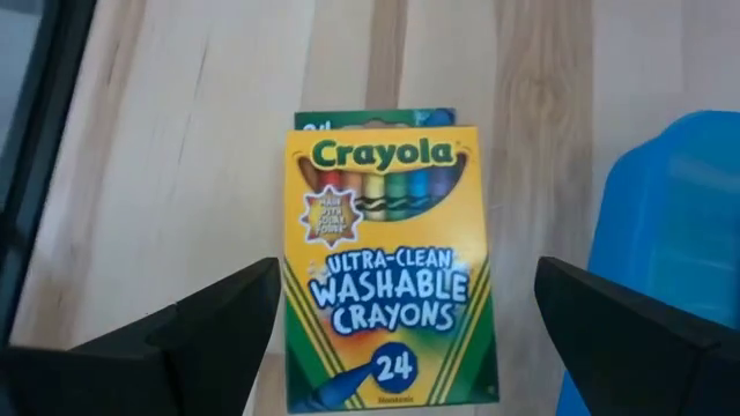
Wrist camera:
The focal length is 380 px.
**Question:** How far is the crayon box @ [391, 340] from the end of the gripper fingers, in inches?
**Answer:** Distance is 0.8 inches.

